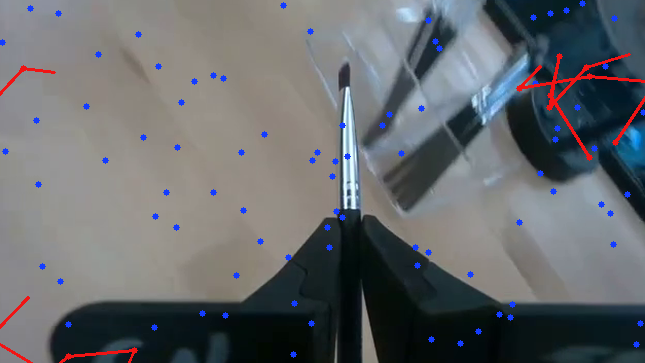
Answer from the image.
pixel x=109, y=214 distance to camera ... 0.18 m
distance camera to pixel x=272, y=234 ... 0.22 m
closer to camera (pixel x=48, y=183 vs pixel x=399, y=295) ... pixel x=399, y=295
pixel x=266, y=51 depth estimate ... 0.27 m
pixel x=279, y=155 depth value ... 0.24 m
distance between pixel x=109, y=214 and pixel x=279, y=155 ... 0.11 m
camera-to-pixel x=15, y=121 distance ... 0.17 m
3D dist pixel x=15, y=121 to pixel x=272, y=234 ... 0.15 m
